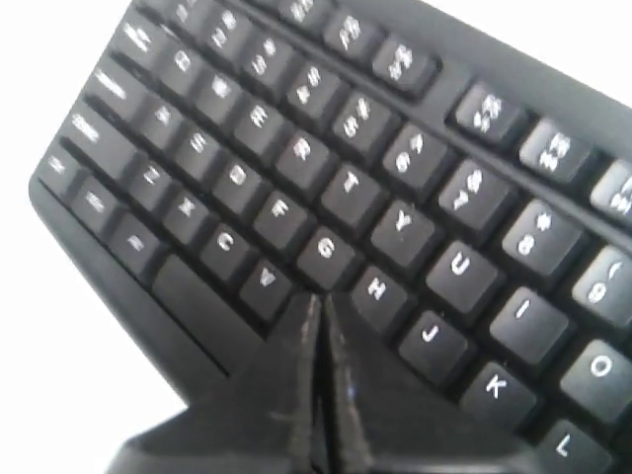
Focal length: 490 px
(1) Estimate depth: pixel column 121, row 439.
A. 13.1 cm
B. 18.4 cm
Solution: B
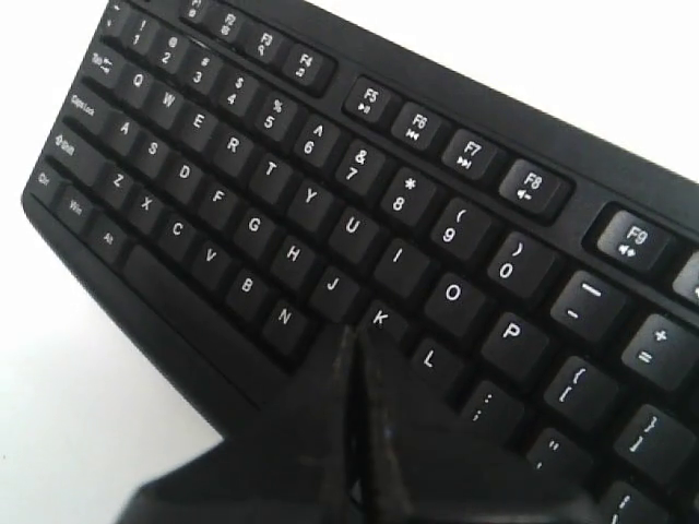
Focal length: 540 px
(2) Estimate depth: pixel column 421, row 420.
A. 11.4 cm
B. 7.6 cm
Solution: B
